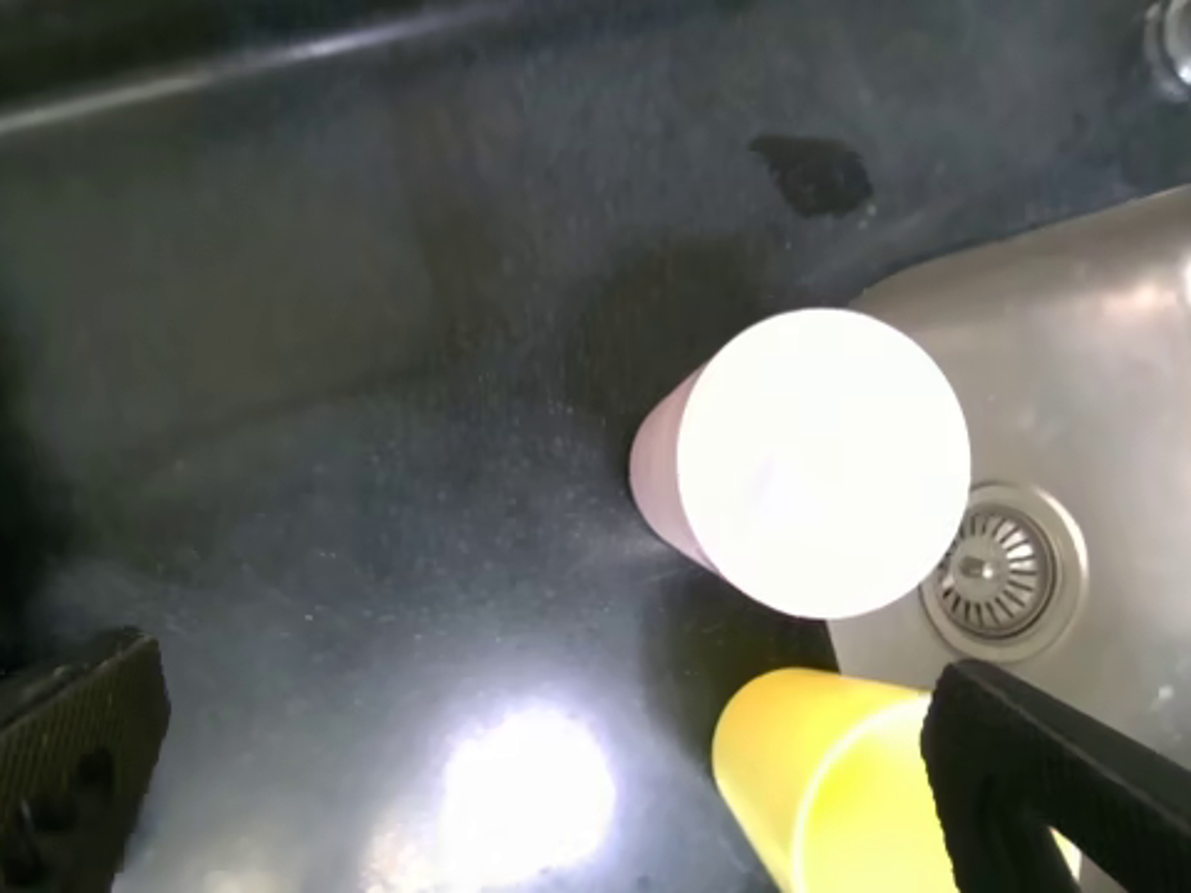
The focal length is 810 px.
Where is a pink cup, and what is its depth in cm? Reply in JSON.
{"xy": [820, 460], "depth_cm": 19.6}
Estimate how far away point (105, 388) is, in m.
0.26
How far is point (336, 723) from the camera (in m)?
0.26
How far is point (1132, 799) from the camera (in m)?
0.07
